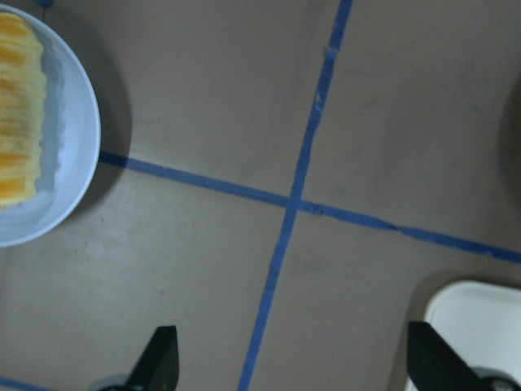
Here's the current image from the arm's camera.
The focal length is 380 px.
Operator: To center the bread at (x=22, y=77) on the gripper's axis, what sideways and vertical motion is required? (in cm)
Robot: 20.0 to the left; 13.4 up
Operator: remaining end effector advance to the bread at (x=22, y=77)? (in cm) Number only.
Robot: 14.9
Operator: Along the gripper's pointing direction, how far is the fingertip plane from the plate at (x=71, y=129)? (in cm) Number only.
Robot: 17.7
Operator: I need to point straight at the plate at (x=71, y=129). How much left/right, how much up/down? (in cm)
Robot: 17.7 to the left; 9.5 up
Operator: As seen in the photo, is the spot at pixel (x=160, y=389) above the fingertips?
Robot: no
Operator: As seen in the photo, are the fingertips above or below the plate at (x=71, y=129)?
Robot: below
